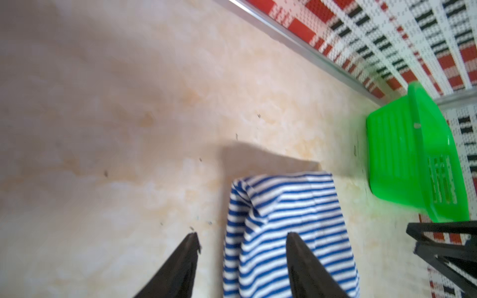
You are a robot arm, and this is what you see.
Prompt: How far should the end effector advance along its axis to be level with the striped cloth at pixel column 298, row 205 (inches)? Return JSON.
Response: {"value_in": 3.4}

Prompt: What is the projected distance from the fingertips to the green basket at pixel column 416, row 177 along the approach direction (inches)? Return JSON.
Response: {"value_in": 6.9}

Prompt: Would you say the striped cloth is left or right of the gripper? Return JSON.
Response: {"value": "right"}

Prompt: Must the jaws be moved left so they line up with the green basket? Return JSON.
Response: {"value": false}

